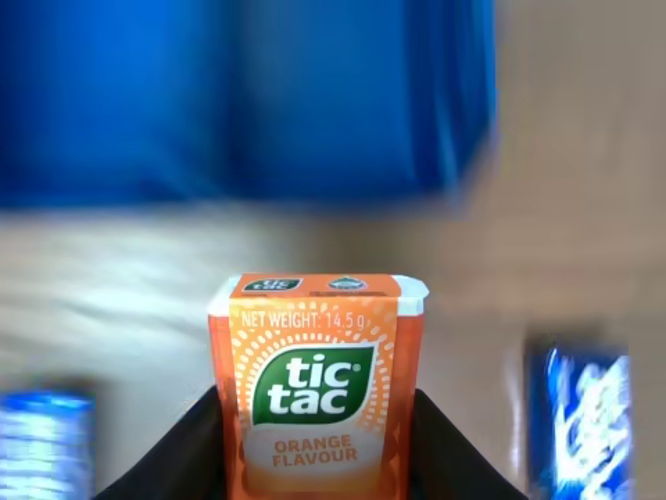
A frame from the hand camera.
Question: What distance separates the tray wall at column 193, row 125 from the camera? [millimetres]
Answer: 220 millimetres

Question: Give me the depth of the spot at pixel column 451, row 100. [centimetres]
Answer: 23.6 centimetres

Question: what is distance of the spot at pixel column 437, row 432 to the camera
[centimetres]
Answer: 7.7 centimetres

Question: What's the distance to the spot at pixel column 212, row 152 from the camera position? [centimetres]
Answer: 22.1 centimetres

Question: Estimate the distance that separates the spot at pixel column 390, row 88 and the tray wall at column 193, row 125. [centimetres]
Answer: 10.2 centimetres

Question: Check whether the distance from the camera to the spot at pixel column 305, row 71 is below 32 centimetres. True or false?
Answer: true

